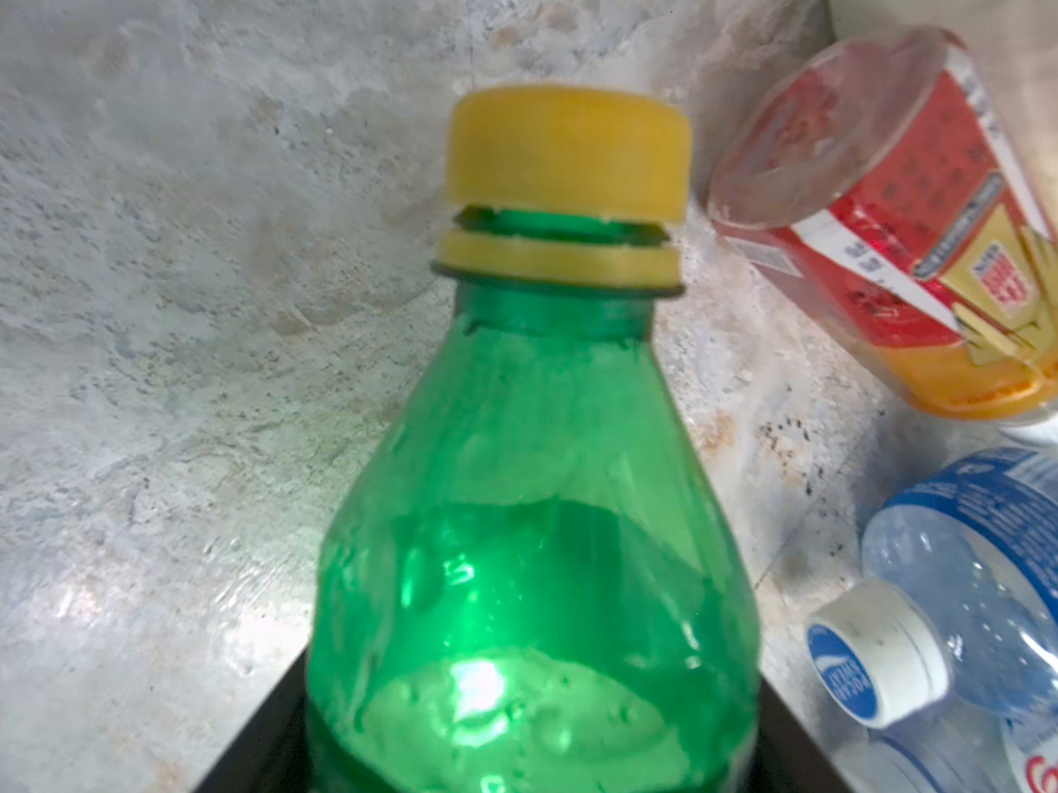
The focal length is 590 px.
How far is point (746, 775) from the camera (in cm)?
6.5
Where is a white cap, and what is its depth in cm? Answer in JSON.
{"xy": [872, 640], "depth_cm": 16.0}
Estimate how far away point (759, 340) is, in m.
0.191
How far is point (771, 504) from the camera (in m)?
0.197
